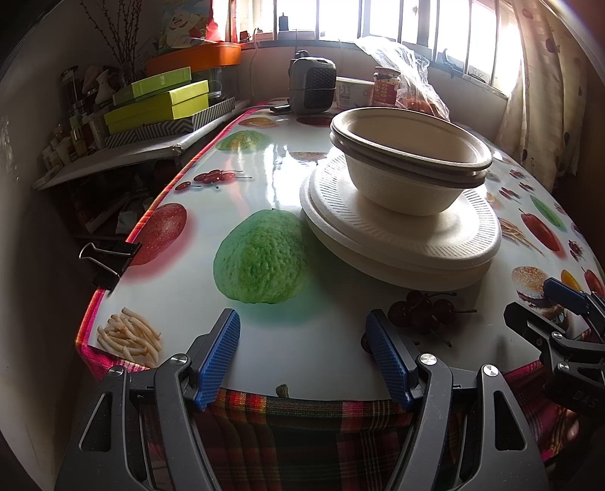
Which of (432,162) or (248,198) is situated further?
(248,198)

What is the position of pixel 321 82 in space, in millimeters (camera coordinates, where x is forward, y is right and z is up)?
(390, 43, 358)

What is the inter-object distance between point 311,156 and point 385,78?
360mm

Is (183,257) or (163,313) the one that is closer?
(163,313)

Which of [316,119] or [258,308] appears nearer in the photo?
[258,308]

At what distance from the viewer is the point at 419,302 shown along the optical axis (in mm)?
132

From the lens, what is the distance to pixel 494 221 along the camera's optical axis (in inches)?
5.80

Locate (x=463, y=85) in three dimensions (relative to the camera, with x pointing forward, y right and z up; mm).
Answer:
(523, 601, 621)

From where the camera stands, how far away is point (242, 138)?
1.063ft

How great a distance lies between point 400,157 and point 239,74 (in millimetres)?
788

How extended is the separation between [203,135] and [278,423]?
1.699 feet

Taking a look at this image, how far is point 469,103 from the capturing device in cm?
56.3

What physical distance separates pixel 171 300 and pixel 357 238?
125 mm

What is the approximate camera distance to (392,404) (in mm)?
93

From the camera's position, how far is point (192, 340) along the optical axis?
0.378ft

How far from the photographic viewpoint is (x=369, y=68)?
1.880ft

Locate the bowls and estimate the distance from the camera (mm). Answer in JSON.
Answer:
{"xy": [408, 166], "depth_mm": 115}

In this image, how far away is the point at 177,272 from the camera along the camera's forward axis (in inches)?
5.84
